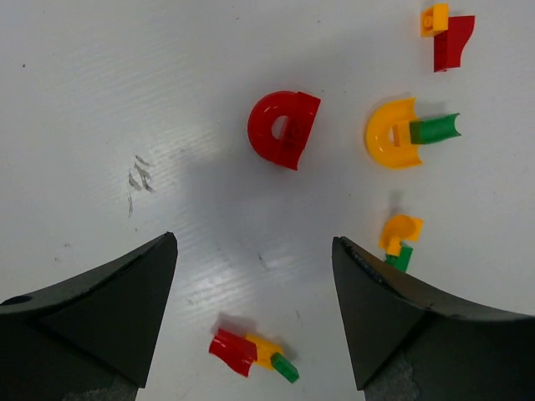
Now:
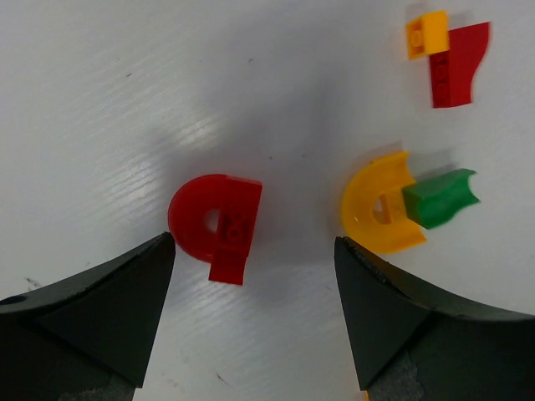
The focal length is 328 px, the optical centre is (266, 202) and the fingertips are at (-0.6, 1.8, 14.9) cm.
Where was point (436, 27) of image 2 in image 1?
[441, 14]
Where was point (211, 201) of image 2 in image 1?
[282, 110]
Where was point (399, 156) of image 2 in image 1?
[408, 99]
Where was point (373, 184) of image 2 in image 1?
[389, 116]
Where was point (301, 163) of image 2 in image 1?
[342, 96]
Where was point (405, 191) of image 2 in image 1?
[411, 124]
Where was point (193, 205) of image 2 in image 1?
[269, 110]
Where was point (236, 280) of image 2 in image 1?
[293, 165]
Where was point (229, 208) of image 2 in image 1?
[296, 113]
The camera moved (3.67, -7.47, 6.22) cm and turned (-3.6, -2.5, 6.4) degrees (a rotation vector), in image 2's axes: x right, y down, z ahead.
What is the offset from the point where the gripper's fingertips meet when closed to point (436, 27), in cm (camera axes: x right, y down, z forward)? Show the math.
Match in image 1: (441, 14)
Lens distortion: small
Corrected for the turn = (441, 14) rotated by (3.6, 2.5, -6.4) degrees = (443, -40)
Disparity in y = -40 - 27 = -67 px
Pixels from centre = -40 - 202 = -242 px
Depth = (focal length · move down - pixels from centre · move ahead) / disparity = (328 · (-7.47) - (-242) · 6.22) / (-67) = (-2450.16 - (-1505.24)) / (-67) = -944.92 / (-67) = 14.1 cm
Right of the camera ≈ 7.5 cm
Down from the camera ≈ -7.7 cm
Offset = (right, down, depth) - fingertips = (7.5, -7.7, 14.1) - (-0.6, 1.8, 14.9) = (8.1, -9.5, -0.8) cm
If I closed now, would that point be between the fingertips? no
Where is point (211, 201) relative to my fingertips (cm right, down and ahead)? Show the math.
Match in image 1: (282, 110)
Lens distortion: small
Corrected for the turn = (282, 110) rotated by (3.6, 2.5, -6.4) degrees = (285, 85)
Disparity in y = 85 - 201 = -116 px
Pixels from centre = 85 - 202 = -117 px
Depth = (focal length · move down - pixels from centre · move ahead) / disparity = (328 · (-7.47) - (-117) · 6.22) / (-116) = (-2450.16 - (-727.74)) / (-116) = -1722.42 / (-116) = 14.8 cm
Right of the camera = (x - centre x) · depth / focal length = (211 - 266) · 14.8 / 328 = -2.5 cm
Down from the camera = (y - centre y) · depth / focal length = (201 - 202) · 14.8 / 328 = 0.0 cm
Offset = (right, down, depth) - fingertips = (-2.5, 0.0, 14.8) - (-0.6, 1.8, 14.9) = (-1.9, -1.8, -0.1) cm
If I closed now, would that point be between the fingertips? maybe
